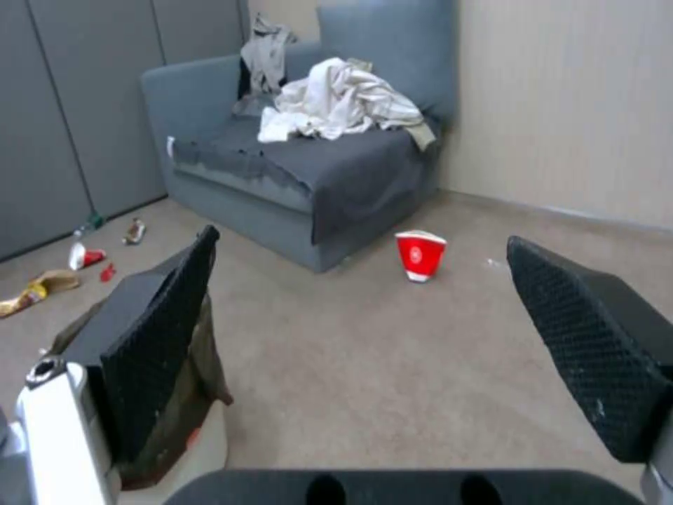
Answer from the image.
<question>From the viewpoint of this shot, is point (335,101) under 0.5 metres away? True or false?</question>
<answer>false</answer>
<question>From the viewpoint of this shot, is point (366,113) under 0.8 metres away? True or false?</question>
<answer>false</answer>
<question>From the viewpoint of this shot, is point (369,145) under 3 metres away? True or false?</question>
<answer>true</answer>
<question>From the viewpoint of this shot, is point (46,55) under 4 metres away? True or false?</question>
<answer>true</answer>
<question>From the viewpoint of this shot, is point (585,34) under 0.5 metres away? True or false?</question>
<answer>false</answer>
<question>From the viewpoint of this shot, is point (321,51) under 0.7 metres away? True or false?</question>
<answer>false</answer>
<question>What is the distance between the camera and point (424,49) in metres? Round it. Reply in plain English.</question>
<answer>I'd say 1.3 metres.</answer>
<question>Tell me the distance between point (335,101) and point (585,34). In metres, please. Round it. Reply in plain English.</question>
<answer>Estimated: 0.8 metres.</answer>
